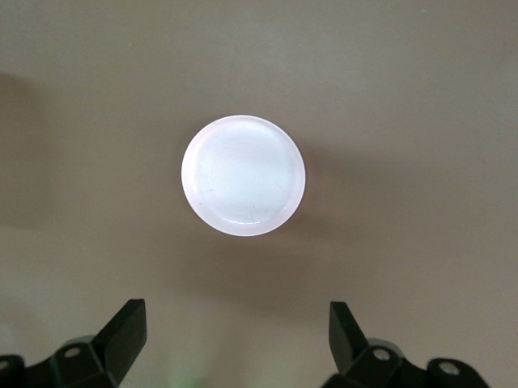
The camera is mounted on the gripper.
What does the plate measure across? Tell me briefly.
Best guess: 18.4cm.
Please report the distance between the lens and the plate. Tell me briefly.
Depth: 48.0cm.
